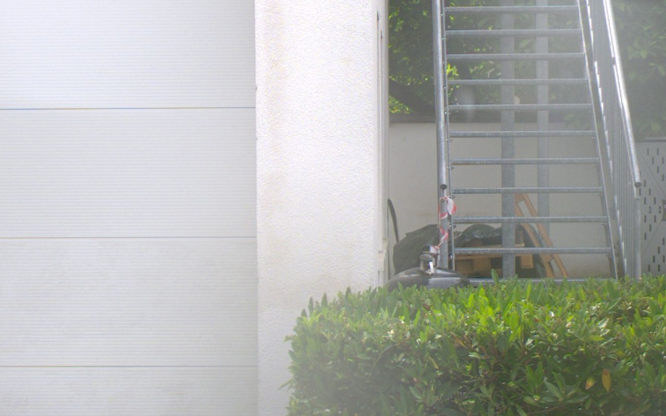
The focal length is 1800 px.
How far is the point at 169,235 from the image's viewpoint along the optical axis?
8509 mm

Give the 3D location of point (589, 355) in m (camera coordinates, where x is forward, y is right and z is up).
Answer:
(5.75, 0.82, -0.47)

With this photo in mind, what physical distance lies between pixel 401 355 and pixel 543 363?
0.46 m

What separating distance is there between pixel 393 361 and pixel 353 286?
1976 mm

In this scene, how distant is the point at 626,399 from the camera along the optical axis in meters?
5.74

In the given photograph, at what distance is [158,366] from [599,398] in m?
3.31

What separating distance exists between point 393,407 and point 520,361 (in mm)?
447

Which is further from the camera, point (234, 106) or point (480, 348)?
point (234, 106)

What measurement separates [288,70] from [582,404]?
100 inches

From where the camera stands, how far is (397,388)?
588 cm

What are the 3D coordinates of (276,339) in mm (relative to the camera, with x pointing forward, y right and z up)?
(7810, -243, -567)

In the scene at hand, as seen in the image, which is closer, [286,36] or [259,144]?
[286,36]

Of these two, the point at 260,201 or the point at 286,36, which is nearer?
the point at 286,36

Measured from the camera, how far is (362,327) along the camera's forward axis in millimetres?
6242

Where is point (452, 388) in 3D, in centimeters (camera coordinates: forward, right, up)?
(580, 38, -58)

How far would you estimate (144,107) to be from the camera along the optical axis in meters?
8.54

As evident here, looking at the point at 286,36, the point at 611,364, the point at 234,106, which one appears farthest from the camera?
the point at 234,106

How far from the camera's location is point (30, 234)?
8.55m

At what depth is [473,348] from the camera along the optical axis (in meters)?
5.82

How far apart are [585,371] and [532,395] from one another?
8.1 inches

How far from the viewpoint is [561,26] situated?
16.4 metres

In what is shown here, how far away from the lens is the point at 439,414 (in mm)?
5777

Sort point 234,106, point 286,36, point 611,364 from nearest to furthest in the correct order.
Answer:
point 611,364
point 286,36
point 234,106
